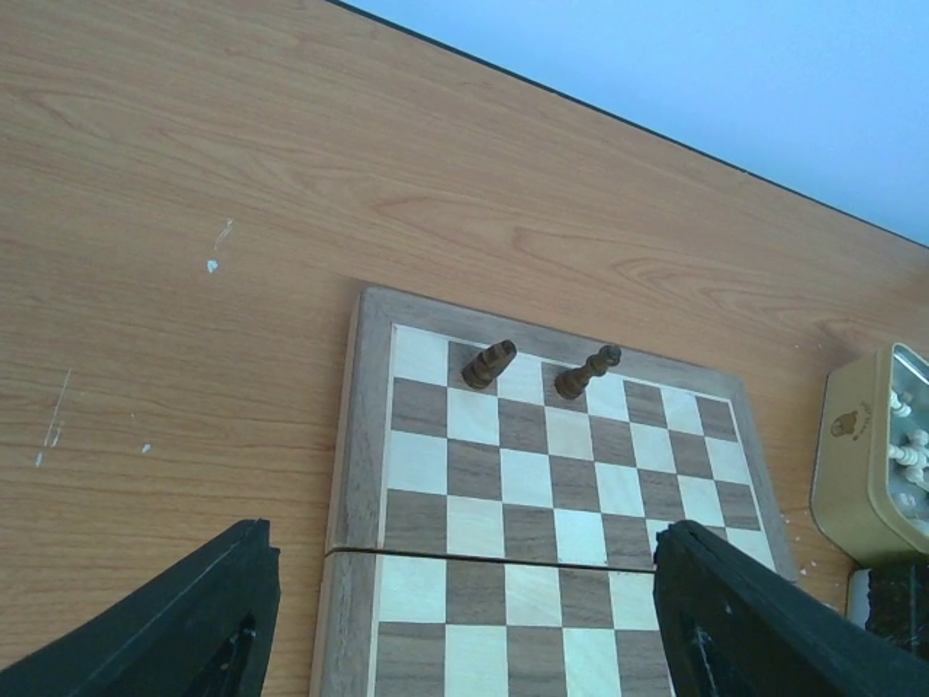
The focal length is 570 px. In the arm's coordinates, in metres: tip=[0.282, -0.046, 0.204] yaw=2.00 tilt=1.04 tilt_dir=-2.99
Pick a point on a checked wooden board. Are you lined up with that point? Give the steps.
Checked wooden board: at (498, 514)
Spot straight below the gripper: (285, 641)
Gap right in the image ~ 0.093 m
Gap up in the image ~ 0.060 m
Image right, in the arm's axes = (cos(yaw), sin(yaw)) = (cos(2.00), sin(2.00)) = (-0.416, 0.909)
Image up, in the arm's axes = (-sin(yaw), cos(yaw)) = (-0.909, -0.416)
Move = gap right * image right + gap up * image up = 0.093 * (-0.416, 0.909) + 0.060 * (-0.909, -0.416) = (-0.093, 0.060) m
Goal = tip + move = (0.282, -0.046) + (-0.093, 0.060) = (0.189, 0.014) m
Distance to move = sqrt((-0.093)**2 + 0.060**2) = 0.111 m
Lined up (within 0.02 m)? 0.111 >= 0.02, so no
